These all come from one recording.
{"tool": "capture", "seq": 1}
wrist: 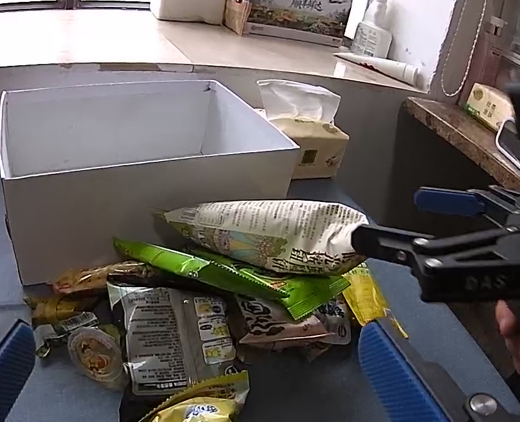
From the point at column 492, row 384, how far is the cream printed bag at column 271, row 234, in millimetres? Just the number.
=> 309
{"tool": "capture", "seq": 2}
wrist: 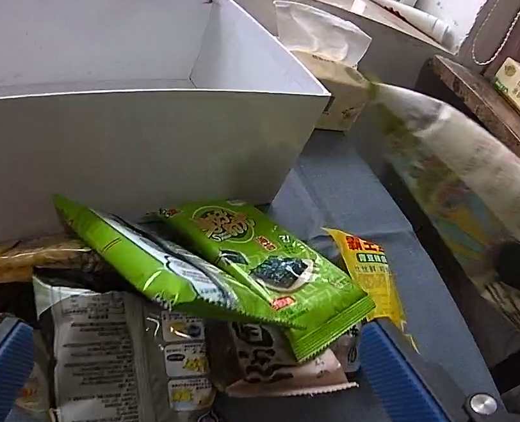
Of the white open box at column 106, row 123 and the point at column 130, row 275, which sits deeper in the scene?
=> white open box at column 106, row 123
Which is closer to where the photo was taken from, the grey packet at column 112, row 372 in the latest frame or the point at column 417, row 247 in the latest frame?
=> grey packet at column 112, row 372 in the latest frame
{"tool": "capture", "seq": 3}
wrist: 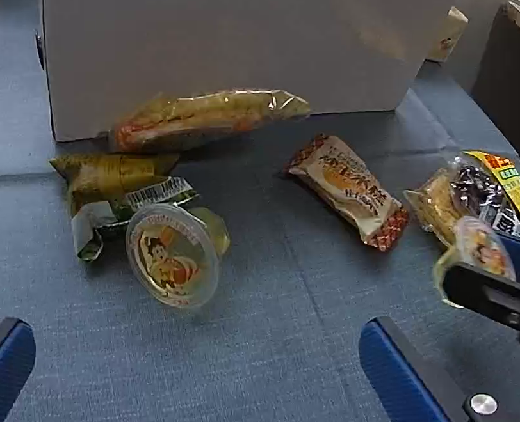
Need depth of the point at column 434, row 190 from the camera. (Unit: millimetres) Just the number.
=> 252
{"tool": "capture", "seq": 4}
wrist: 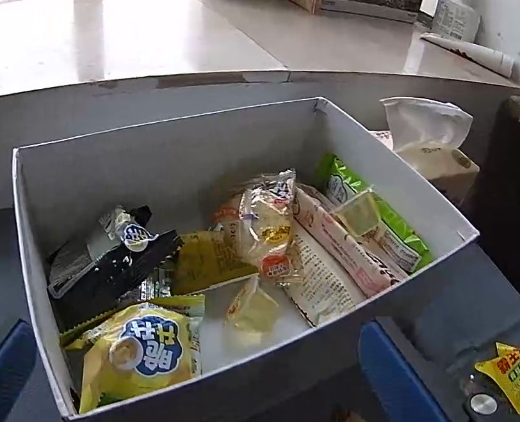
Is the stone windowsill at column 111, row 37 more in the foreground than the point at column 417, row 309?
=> no
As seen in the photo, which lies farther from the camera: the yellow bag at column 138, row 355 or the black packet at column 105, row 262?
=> black packet
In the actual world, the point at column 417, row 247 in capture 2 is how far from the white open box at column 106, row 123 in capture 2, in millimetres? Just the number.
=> 344
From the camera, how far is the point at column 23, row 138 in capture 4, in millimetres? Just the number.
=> 317
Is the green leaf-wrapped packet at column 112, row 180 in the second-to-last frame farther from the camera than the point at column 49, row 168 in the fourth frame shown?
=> no
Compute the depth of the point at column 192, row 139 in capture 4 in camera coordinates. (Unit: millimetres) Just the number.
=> 324
